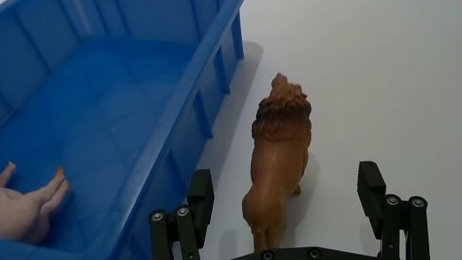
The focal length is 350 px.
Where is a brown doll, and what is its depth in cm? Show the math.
Pixel: (281, 126)
Edges: (252, 160), (305, 167)
Apparent size = √((305 − 252)² + (167 − 160)²) = 53 px
True size ≈ 2.9 cm
Distance from the camera = focal length × true size ÷ apparent size = 350 × 2.9 ÷ 53 = 19.2 cm
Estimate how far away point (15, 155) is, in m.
0.243
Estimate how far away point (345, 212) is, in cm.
21.5
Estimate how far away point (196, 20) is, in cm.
31.6
